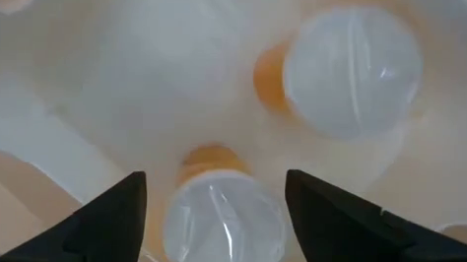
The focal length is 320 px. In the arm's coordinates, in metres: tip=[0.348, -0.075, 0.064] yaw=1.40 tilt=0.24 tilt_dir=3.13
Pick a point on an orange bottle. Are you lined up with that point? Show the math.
Orange bottle: pixel (222, 222)
Where the gripper would land: (220, 186)
Offset right in the image ≈ 0.001 m
Offset up in the image ≈ -0.013 m
Image right, in the arm's axes = (cos(yaw), sin(yaw)) = (cos(1.40), sin(1.40)) = (0.170, 0.985)
Image up, in the arm's axes = (-sin(yaw), cos(yaw)) = (-0.985, 0.170)
Move = offset right × image right + offset up × image up = 0.001 × (0.170, 0.985) + (-0.013) × (-0.985, 0.170) = (0.013, -0.001) m
Target = tip + move = (0.348, -0.075) + (0.013, -0.001) = (0.361, -0.076) m
Length of the move = √(0.013² + (-0.001)²) = 0.013 m
Lined up (within 0.02 m)? 0.013 < 0.02, so yes
